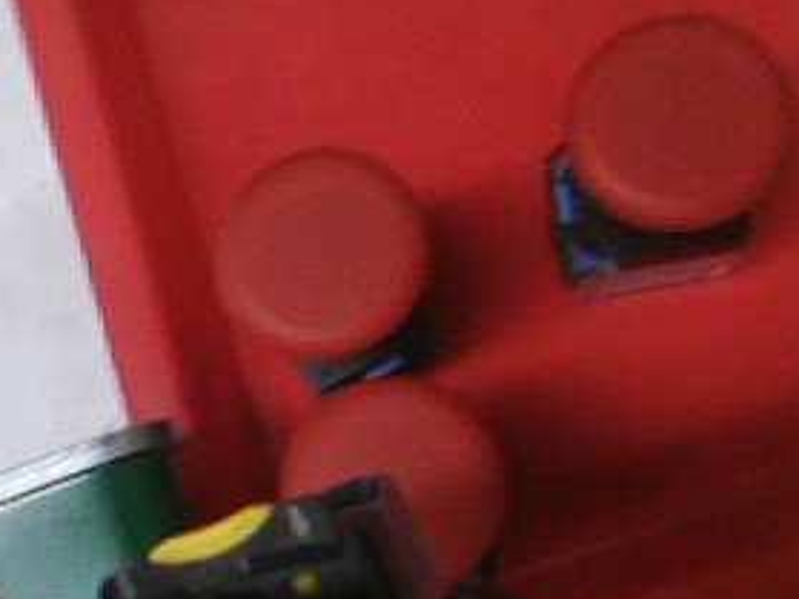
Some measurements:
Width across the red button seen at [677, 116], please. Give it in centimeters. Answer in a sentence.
I'd estimate 3.6 centimetres.

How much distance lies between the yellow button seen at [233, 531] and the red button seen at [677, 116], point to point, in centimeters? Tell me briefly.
~15.4 centimetres

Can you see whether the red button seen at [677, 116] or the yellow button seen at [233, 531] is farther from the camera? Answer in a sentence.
The red button is deeper.

